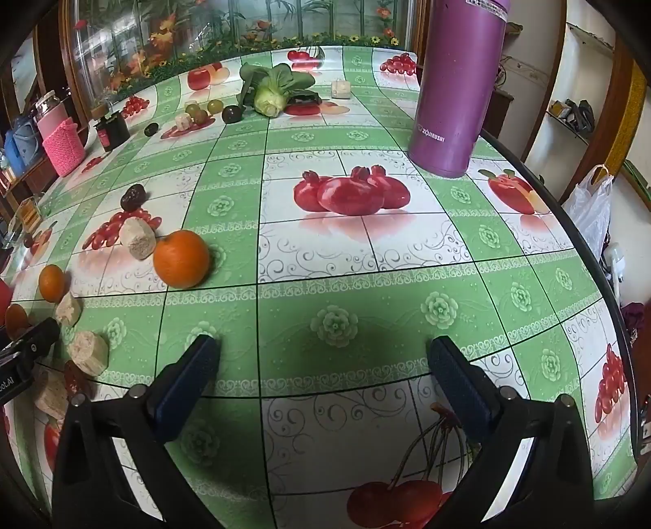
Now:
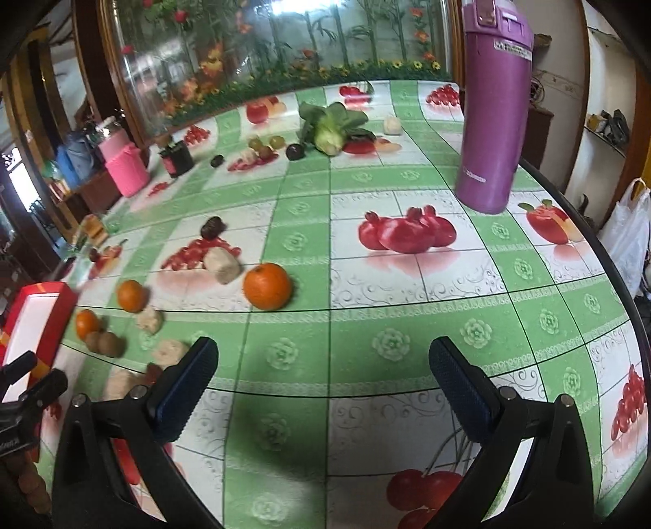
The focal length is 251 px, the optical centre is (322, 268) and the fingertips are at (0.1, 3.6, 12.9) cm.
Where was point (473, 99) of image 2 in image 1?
[435, 52]
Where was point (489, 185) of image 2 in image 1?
[448, 145]
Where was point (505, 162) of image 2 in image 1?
[468, 121]
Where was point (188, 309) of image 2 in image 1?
[105, 293]
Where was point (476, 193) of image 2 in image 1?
[432, 154]
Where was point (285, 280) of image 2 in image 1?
[201, 250]
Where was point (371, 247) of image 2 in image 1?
[308, 208]
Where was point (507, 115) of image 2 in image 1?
[474, 71]
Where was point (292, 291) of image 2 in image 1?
[212, 262]
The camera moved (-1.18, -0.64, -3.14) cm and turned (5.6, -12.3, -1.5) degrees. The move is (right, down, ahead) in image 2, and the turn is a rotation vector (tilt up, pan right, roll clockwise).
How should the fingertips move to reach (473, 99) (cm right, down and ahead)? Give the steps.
Same point in image 1: (435, 52)
Lens distortion: too large to triangulate
Estimated depth ≈ 15.0 cm
Right of the camera ≈ 13.0 cm
Down from the camera ≈ -14.6 cm
Offset = (right, down, depth) - fingertips = (13.0, -14.6, 15.0) - (0.1, 3.6, 12.9) = (12.9, -18.2, 2.1) cm
Would the fingertips close on that exact spot? no
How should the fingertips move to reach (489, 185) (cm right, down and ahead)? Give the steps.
Same point in image 1: (448, 145)
Lens distortion: too large to triangulate
Estimated depth ≈ 18.7 cm
Right of the camera ≈ 15.6 cm
Down from the camera ≈ -7.8 cm
Offset = (right, down, depth) - fingertips = (15.6, -7.8, 18.7) - (0.1, 3.6, 12.9) = (15.5, -11.4, 5.8) cm
Would the fingertips close on that exact spot? no
